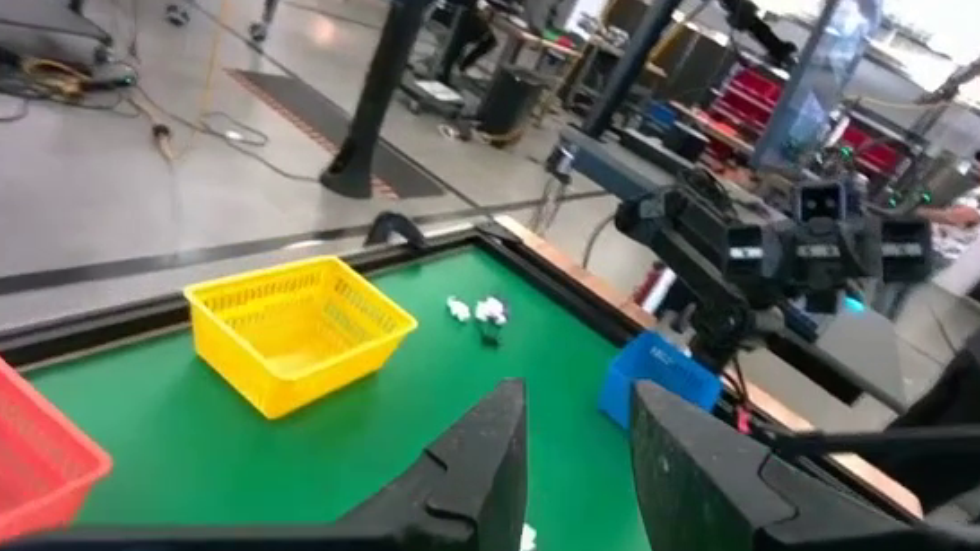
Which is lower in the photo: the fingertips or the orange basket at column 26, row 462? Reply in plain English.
The orange basket at column 26, row 462 is lower in the photo.
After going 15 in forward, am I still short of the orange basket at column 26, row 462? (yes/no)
No.
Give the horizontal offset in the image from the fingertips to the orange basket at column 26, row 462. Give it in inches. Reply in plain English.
Measured sideways from the fingers, the position of the orange basket at column 26, row 462 is 10.9 in left.
